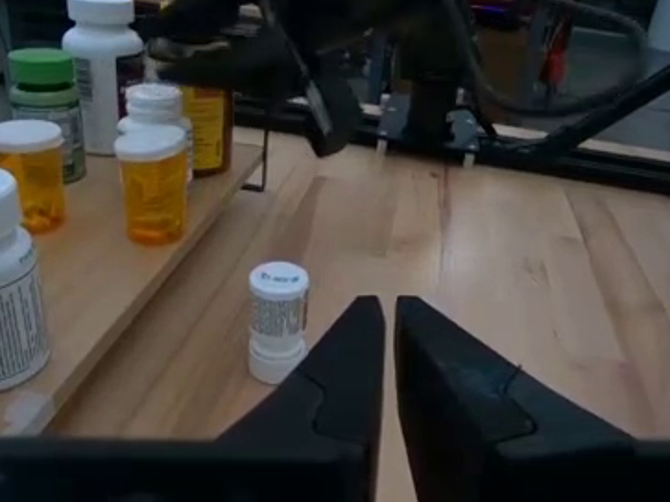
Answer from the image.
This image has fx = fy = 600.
Q1. Is the gap between the camera and point (307,35) smaller than 71 centimeters?
A1. Yep

Q2. Give the depth of point (488,226) relative to the camera. Measure in centimetres. Leave out the unit.
A2. 58.7

Q3. Taking depth into account, what's the distance between point (274,316) and point (488,226) in centimetres? Leave out the unit.
A3. 31.2

Q4. Please determine how far apart point (307,35) and point (412,155) are. Measure in centimetres. Leave out the unit.
A4. 39.7

Q5. How far off is point (403,59) from whoever took this picture in centimetres? Leave out the unit.
A5. 68.0

Q6. please estimate depth for point (45,52)
Measure in centimetres. Leave out the unit.
A6. 44.1

Q7. How far into the scene is point (412,155), counting from the camera in centimetres? Leave out the unit.
A7. 73.8

